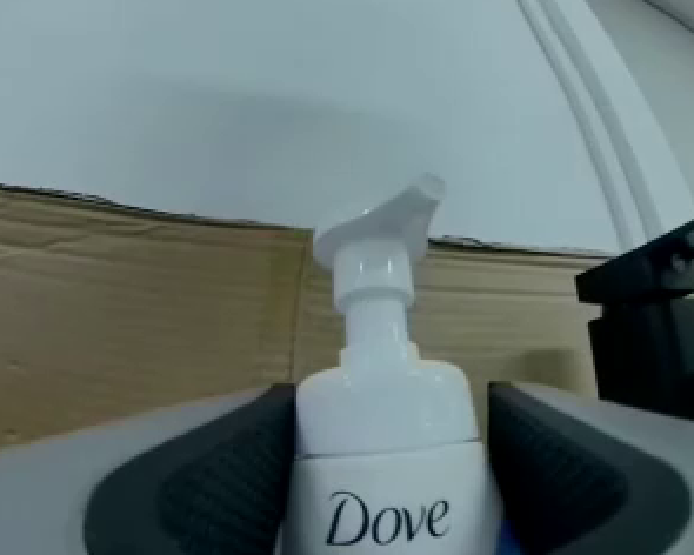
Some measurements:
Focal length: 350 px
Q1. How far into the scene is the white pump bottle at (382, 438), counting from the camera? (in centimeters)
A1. 7.6

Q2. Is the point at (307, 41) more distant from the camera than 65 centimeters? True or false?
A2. False.

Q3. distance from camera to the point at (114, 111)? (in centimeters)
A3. 22.5

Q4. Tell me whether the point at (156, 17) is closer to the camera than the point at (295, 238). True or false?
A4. False.

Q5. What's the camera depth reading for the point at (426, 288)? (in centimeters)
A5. 18.5

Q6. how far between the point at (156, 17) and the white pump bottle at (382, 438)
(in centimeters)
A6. 37.5

